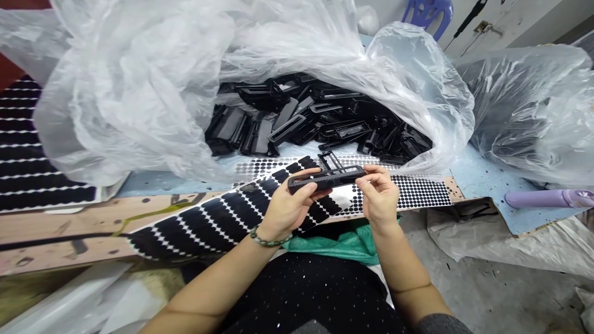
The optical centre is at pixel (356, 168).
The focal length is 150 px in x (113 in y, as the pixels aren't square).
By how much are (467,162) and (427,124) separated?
29.6cm

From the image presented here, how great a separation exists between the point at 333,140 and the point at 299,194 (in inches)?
11.00

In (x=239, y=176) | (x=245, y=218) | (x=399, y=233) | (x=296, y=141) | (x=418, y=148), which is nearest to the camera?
(x=399, y=233)

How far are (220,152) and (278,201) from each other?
30.3 cm

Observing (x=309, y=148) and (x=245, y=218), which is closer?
(x=245, y=218)

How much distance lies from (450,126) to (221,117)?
70.3 cm

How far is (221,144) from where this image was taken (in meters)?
0.377

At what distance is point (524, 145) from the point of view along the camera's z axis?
1.653 ft

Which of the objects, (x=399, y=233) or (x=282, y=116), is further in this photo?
(x=282, y=116)

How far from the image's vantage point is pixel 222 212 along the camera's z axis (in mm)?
331

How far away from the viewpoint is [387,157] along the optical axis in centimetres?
49.8

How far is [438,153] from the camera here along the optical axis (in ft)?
1.545

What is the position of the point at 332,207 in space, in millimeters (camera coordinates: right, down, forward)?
(-61, 131, 377)

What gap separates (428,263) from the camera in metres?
1.115

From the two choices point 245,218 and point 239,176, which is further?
point 239,176

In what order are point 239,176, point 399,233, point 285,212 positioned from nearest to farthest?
point 285,212 < point 399,233 < point 239,176

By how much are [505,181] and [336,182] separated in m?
0.752

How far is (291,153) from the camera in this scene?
0.430 m

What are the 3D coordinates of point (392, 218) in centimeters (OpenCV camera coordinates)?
(5.6, 10.5, 23.5)

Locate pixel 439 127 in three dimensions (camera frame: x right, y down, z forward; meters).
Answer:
(0.272, -0.179, 0.493)

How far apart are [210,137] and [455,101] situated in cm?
73.0

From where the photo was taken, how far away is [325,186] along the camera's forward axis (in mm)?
240

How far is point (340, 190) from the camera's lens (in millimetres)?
392
